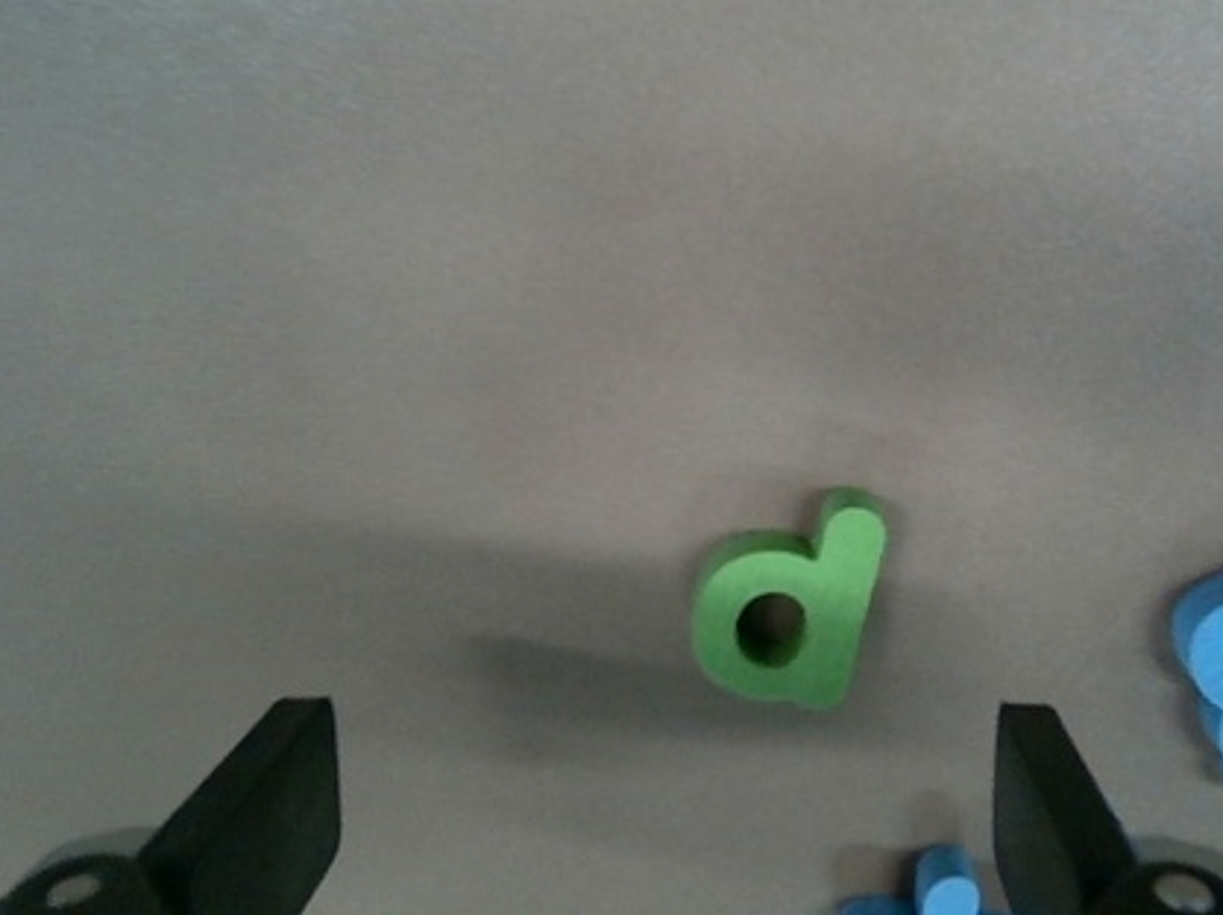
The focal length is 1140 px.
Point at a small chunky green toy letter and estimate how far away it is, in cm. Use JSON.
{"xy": [781, 605], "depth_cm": 16.9}
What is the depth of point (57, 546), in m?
0.169
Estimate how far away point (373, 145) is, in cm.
15.3
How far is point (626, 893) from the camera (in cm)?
18.1
